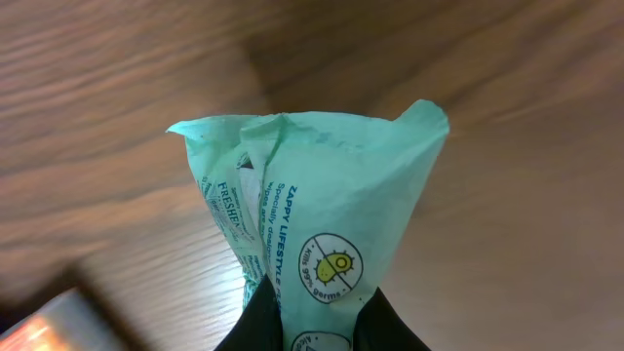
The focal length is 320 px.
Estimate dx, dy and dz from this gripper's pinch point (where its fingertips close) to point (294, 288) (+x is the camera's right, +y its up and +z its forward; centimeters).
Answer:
(-0.3, 1.2, -3.2)

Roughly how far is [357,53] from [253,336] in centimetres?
14.2

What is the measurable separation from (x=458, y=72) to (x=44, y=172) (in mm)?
223

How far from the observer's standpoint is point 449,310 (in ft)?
0.599

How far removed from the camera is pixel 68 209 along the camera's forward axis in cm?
16.8

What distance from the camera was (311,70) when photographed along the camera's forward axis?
0.161 m

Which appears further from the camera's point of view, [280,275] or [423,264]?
[423,264]

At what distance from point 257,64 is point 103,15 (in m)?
0.079

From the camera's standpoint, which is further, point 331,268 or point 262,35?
point 262,35

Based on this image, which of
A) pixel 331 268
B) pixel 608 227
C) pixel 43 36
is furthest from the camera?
pixel 608 227

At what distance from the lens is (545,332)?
0.186m

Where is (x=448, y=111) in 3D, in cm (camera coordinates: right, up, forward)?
(7.4, 3.3, 16.6)

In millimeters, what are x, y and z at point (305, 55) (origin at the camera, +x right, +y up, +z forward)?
(-2, 60, 160)

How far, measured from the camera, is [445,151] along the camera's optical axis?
0.169 meters

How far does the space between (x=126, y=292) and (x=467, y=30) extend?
23.1 cm

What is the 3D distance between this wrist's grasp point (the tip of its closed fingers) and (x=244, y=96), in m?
0.106

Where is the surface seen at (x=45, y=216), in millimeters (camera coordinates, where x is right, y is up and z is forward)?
(-142, -23, 168)

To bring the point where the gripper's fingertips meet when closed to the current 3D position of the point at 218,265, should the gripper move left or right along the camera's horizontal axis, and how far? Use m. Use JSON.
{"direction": "left", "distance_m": 0.050}

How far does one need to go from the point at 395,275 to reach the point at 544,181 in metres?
0.097

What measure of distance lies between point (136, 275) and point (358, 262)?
0.159m

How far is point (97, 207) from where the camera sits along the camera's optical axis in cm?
16.8

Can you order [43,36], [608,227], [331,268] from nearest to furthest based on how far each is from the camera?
1. [331,268]
2. [43,36]
3. [608,227]

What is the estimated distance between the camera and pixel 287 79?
162 millimetres

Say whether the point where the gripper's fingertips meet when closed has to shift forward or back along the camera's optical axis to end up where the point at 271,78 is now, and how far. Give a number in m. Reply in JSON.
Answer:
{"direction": "forward", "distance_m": 0.067}

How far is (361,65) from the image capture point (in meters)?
0.162

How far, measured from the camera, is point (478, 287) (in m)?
0.181

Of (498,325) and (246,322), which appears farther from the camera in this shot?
(498,325)
